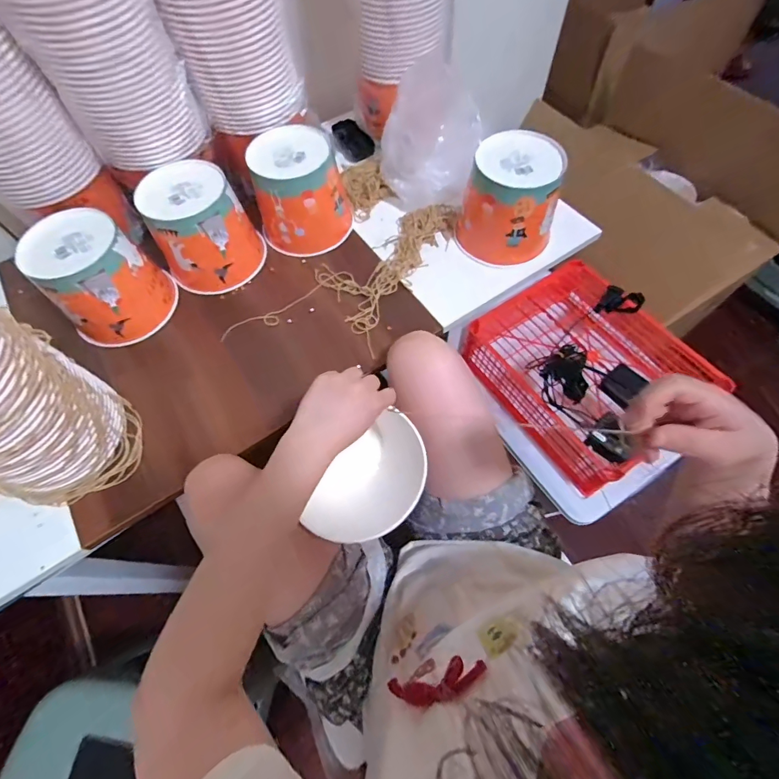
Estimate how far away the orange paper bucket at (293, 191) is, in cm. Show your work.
Edges: (284, 125), (318, 255)
True size: about 22.4 cm
Apparent size = sqrt((318 - 284)^2 + (255 - 125)^2) = 134 px
Focal length: about 400 px
Depth = focal length * true size / apparent size = 400 * 22.4 / 134 = 66.9 cm
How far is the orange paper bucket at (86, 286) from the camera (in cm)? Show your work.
Edges: (40, 220), (153, 334)
True size: about 24.1 cm
Apparent size = sqrt((153 - 40)^2 + (334 - 220)^2) = 161 px
Depth = focal length * true size / apparent size = 400 * 24.1 / 161 = 59.9 cm
